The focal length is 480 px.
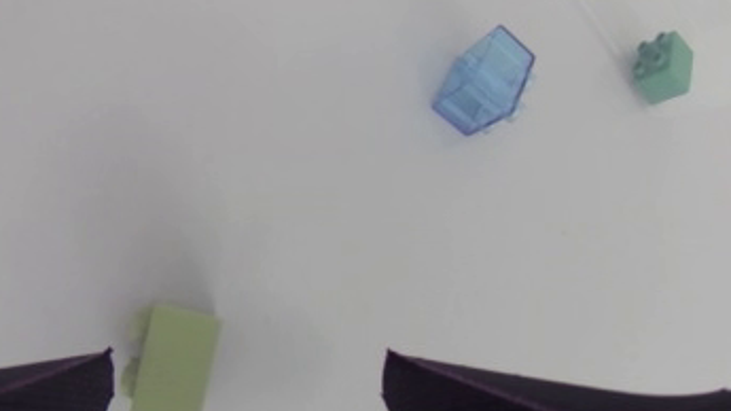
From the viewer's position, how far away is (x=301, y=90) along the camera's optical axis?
17.0cm

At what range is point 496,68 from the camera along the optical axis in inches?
6.51

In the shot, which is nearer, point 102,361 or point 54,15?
point 102,361

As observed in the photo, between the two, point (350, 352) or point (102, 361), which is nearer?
point (102, 361)

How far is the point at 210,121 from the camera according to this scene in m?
0.156

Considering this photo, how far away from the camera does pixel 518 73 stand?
16.8 cm

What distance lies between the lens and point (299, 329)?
15.6 centimetres

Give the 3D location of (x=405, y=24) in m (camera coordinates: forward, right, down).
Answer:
(0.191, 0.019, -0.075)

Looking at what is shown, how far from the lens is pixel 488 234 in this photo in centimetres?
18.9

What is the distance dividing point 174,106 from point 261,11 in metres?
0.051

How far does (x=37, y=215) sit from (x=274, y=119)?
0.088 meters

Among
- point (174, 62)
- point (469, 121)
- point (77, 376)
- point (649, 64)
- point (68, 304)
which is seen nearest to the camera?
point (77, 376)

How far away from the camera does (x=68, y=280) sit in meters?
0.131

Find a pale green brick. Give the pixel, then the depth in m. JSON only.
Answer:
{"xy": [172, 365], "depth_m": 0.111}

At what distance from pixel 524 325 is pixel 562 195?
0.060 m

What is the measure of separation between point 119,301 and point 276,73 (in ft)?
0.316

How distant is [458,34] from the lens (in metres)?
0.200

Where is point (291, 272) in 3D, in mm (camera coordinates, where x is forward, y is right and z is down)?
(158, -24, 22)
